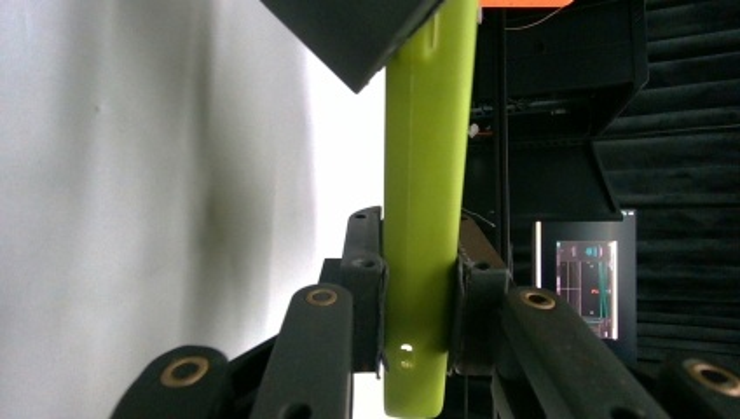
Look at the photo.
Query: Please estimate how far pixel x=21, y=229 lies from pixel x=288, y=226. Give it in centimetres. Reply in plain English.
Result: approx 9.3 cm
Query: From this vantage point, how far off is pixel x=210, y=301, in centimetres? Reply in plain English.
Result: It's 11.6 cm away.
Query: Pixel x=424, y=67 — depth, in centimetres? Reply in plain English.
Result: 6.5 cm, roughly.
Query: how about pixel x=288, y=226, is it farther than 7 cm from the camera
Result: yep
